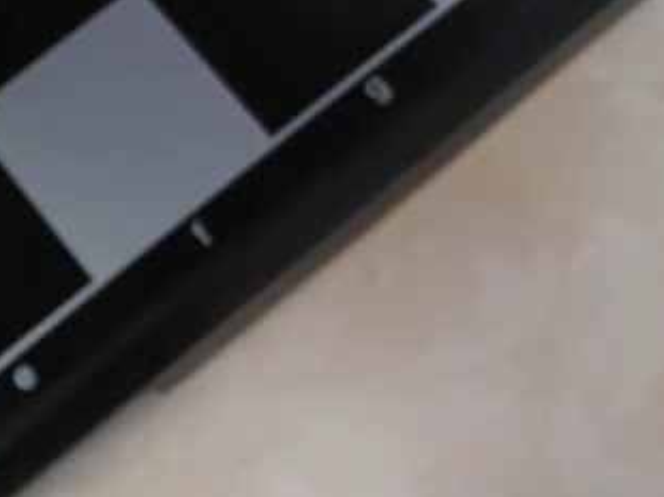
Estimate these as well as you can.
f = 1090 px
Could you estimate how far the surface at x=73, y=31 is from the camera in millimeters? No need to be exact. 156 millimetres.
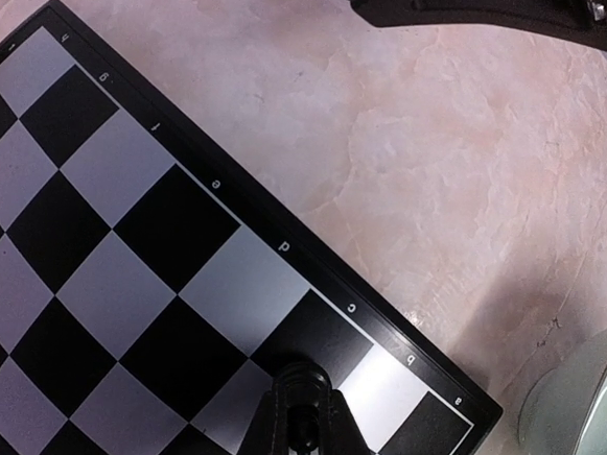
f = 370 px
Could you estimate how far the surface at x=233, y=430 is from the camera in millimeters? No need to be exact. 112 millimetres.
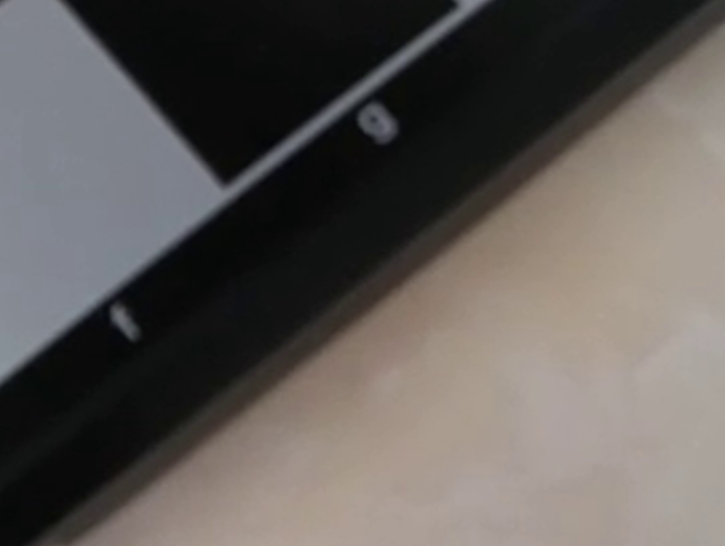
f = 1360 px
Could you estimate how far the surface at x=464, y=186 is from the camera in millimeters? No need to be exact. 137 millimetres.
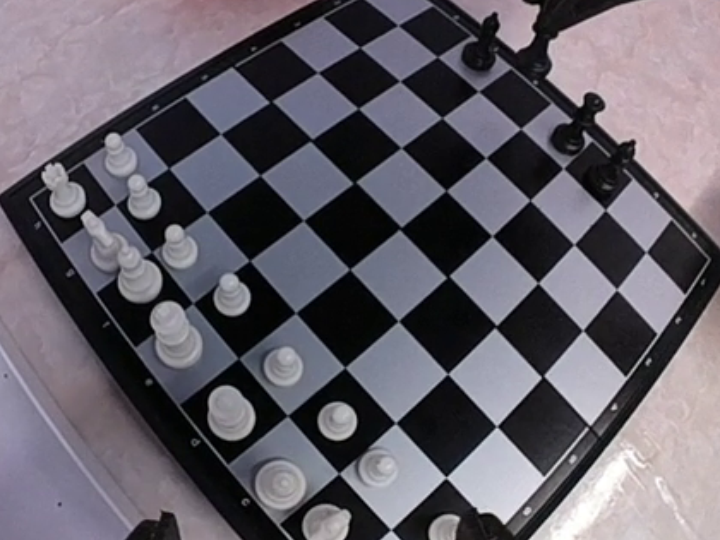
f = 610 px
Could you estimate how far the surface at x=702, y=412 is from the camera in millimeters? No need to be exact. 284 millimetres.
